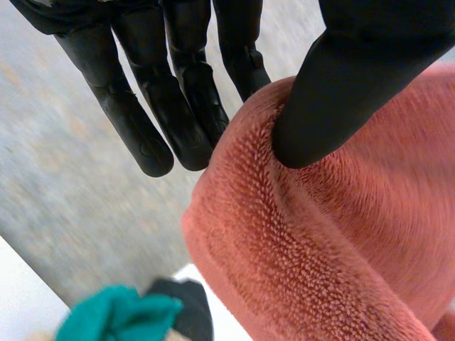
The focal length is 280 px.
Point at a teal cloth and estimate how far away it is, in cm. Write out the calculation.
Pixel: (116, 314)
Opposite edges: (70, 313), (178, 313)
Apparent size = 178 - 70 = 108 px
True size ≈ 17.9 cm
Depth = focal length × true size / apparent size = 280 × 17.9 / 108 = 46.4 cm
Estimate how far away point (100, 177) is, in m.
0.65
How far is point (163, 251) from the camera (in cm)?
71.6
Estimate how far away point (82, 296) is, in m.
0.67
